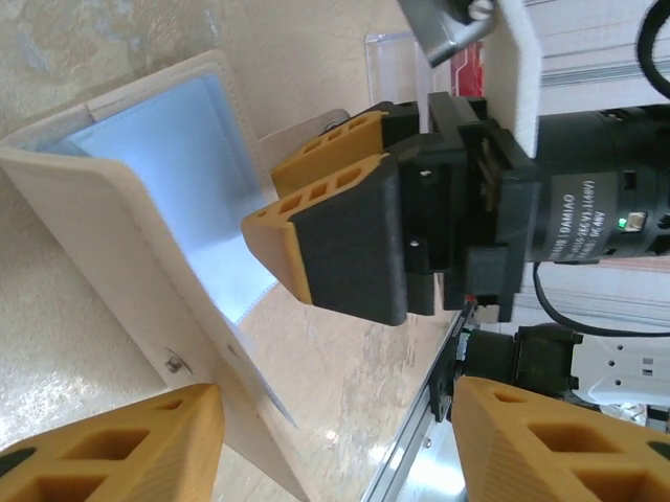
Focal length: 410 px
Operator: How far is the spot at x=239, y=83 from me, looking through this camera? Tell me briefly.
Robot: Roughly 17.5 centimetres from the viewpoint.
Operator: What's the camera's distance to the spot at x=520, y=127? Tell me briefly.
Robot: Roughly 12.4 centimetres from the viewpoint.
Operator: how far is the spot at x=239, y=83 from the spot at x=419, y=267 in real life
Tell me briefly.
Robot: 11.0 centimetres or so.
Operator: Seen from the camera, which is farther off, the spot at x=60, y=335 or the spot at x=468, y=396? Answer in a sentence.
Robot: The spot at x=60, y=335 is the more distant one.
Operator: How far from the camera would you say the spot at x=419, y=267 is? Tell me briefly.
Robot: Looks like 13.9 centimetres.
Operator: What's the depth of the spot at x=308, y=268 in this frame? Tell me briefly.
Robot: Estimated at 14.2 centimetres.
